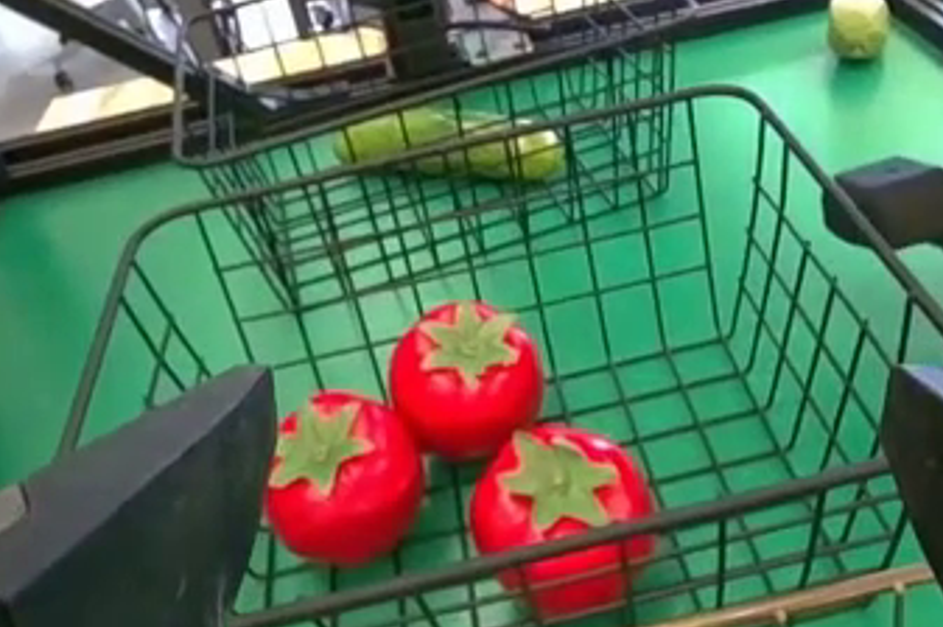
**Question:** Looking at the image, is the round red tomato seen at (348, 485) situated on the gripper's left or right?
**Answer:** Left

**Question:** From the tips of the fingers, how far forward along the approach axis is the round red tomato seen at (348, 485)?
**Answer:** 20.2 centimeters

